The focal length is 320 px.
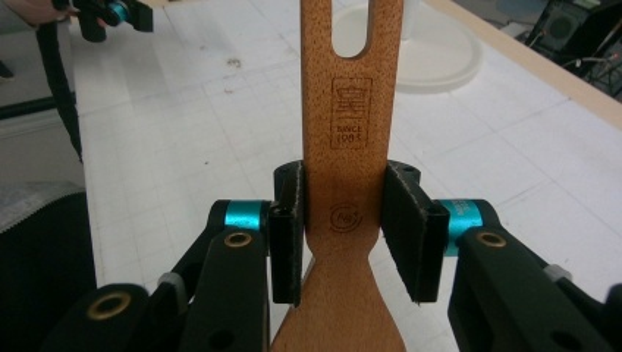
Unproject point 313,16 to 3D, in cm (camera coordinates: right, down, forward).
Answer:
(0.1, -4.0, 8.1)

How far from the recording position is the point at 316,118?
8.6cm

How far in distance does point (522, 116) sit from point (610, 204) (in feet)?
0.383

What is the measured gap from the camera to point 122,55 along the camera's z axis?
38.1cm

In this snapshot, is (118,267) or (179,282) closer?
(179,282)

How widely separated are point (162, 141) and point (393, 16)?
10.58 inches

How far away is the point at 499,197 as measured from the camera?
0.894 feet

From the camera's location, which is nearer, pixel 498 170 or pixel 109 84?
pixel 498 170

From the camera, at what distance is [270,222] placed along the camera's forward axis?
73 mm

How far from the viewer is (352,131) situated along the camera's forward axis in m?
0.087

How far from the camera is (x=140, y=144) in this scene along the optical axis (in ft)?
0.962

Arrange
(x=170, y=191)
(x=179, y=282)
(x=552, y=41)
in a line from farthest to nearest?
1. (x=552, y=41)
2. (x=170, y=191)
3. (x=179, y=282)

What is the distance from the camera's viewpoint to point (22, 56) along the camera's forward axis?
1.412m

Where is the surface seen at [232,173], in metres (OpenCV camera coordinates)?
(-0.068, -0.001, 0.276)

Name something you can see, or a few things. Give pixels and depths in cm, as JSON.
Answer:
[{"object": "spatula", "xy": [352, 110], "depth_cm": 8.6}]

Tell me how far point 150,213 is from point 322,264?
0.197 m

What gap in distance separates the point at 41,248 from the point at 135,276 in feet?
0.611

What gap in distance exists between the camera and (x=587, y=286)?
22.6 centimetres
